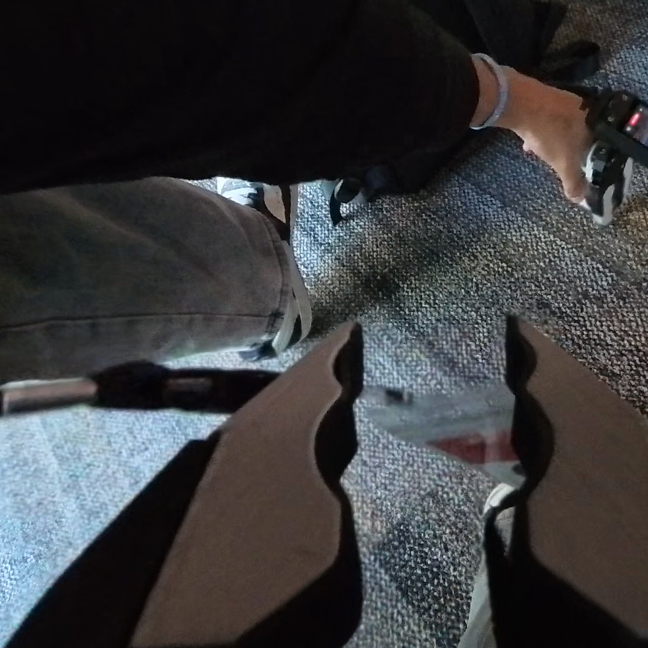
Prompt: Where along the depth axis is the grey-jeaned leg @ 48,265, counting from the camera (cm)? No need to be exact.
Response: around 49 cm

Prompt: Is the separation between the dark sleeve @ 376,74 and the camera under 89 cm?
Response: yes

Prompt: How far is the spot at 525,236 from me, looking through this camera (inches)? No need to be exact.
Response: around 27 in

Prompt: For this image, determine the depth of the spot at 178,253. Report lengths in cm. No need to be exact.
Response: around 58 cm

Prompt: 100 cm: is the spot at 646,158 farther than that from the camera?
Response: no

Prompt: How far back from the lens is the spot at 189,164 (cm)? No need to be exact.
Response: around 35 cm

